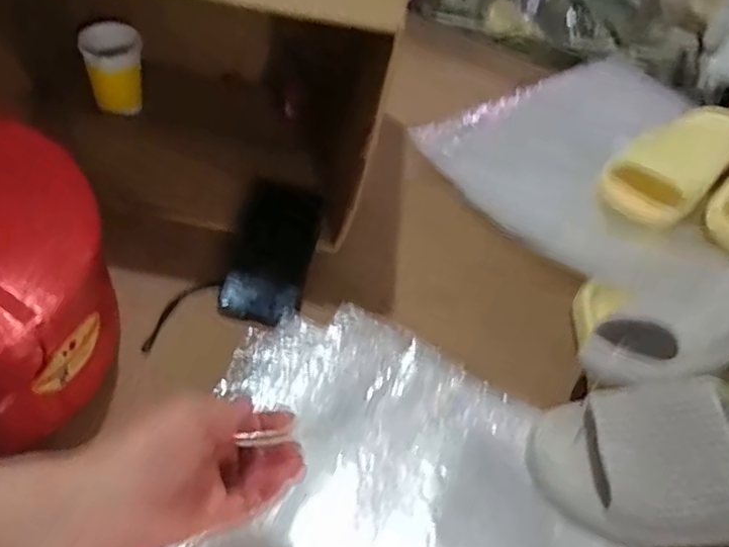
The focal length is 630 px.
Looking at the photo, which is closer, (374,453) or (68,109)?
(374,453)

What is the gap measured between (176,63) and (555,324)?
0.587 metres

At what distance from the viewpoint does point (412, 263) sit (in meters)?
0.681

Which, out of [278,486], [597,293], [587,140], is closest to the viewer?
[278,486]

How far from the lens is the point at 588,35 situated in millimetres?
1416

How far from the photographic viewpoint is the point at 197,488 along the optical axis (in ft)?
1.046

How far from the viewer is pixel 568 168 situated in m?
0.804

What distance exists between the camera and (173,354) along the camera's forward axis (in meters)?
0.547

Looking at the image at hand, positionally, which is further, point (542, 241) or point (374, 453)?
point (542, 241)

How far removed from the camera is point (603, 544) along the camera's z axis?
47.6cm

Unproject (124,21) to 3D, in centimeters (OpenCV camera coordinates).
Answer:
(-28.7, -29.8, 74.6)

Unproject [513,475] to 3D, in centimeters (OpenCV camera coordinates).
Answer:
(11.6, 16.2, 50.4)

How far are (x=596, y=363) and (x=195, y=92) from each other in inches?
24.55

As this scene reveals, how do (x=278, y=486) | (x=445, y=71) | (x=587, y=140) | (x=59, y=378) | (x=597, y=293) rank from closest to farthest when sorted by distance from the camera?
(x=278, y=486) → (x=59, y=378) → (x=597, y=293) → (x=587, y=140) → (x=445, y=71)

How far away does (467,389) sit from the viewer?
0.547 metres

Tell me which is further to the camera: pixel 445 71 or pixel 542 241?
pixel 445 71

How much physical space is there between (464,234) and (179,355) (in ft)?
1.124

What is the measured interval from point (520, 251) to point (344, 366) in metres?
0.282

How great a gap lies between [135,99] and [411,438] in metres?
0.512

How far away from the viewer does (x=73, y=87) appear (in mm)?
723

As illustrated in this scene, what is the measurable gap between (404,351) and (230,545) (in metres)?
0.224

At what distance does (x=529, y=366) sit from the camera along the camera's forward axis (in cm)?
61.6

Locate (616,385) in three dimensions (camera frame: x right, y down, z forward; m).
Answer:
(0.190, 0.088, 0.502)
